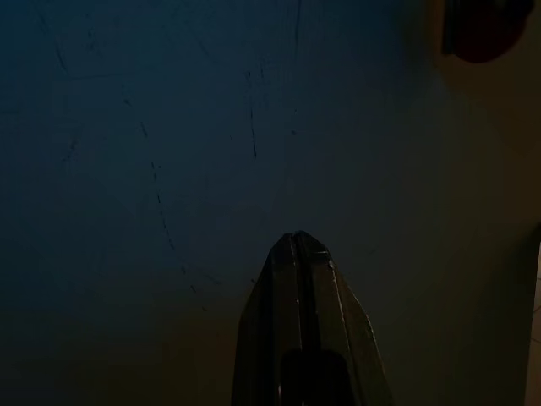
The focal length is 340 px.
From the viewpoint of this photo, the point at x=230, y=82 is 14.8 cm away.
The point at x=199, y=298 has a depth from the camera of 15.6 cm.
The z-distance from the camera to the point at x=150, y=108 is 13.5 cm.
